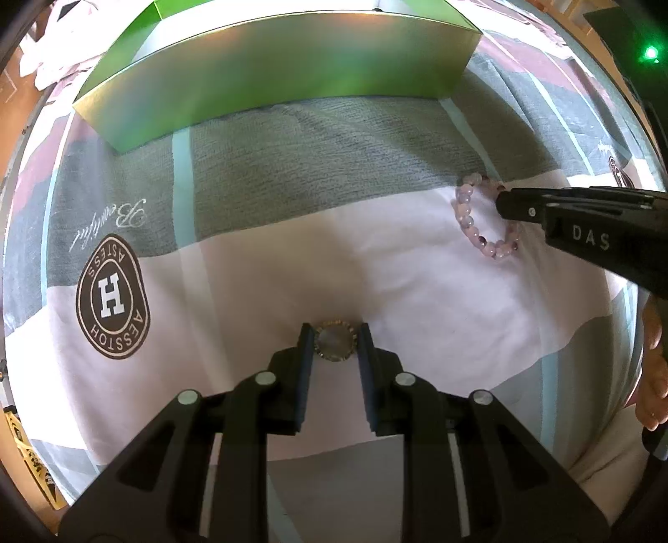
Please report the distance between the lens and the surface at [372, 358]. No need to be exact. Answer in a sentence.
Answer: I'd estimate 9 cm.
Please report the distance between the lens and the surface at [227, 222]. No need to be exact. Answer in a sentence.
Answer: I'd estimate 13 cm.
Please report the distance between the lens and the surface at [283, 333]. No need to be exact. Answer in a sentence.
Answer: I'd estimate 12 cm.
